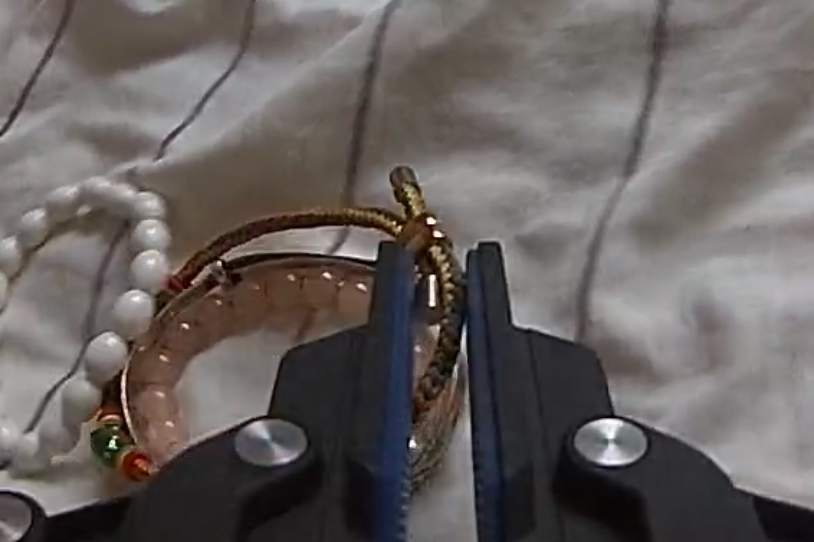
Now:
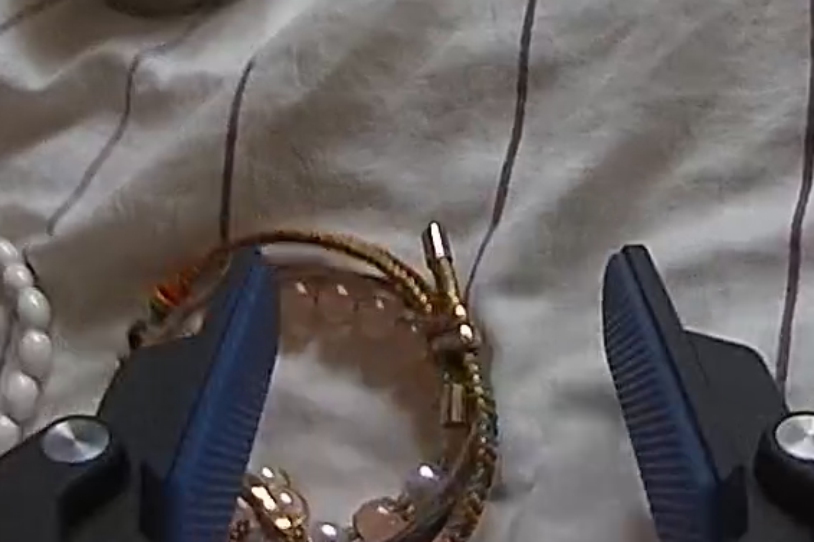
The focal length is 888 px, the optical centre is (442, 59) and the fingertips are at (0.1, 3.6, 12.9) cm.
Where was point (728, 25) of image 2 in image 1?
out of view
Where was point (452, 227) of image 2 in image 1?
[584, 173]
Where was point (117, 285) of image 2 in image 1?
[235, 209]
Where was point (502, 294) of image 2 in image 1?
[632, 238]
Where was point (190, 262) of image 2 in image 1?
[317, 193]
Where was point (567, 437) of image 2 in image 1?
[695, 375]
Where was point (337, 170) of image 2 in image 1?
[473, 111]
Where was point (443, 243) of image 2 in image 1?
[573, 188]
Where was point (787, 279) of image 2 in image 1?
out of view
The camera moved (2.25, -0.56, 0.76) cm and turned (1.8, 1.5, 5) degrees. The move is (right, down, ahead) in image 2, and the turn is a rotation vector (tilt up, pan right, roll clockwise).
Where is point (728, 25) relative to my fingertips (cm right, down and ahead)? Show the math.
In image 1: out of view, so can't triangulate
Estimated depth ~ 15.0 cm
Right of the camera ~ 5.0 cm
Down from the camera ~ -0.6 cm
Offset = (right, down, depth) - fingertips = (5.0, -0.6, 15.0) - (0.1, 3.6, 12.9) = (4.9, -4.2, 2.1) cm
Between the fingers? no
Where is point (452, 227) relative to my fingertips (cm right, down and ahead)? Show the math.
In image 1: (584, 173)
Lens distortion: small
Without the rotation = (584, 173) rotated by (-1.8, -1.5, -5) degrees = (571, 189)
Parallax in x = 571 - 452 = 119 px
Pixels from centre = 571 - 442 = 129 px
Depth = (focal length * move right - pixels from centre * move ahead) / parallax = (888 * 2.25 - 129 * 0.76) / 119 = (1998 - 98.04) / 119 = 1899.96 / 119 = 16.0 cm
Right of the camera = (x - centre x) * depth / focal length = (452 - 442) * 16.0 / 888 = 0.2 cm
Down from the camera = (y - centre y) * depth / focal length = (227 - 59) * 16.0 / 888 = 3.0 cm
Offset = (right, down, depth) - fingertips = (0.2, 3.0, 16.0) - (0.1, 3.6, 12.9) = (0.1, -0.6, 3.1) cm
Between the fingers? no
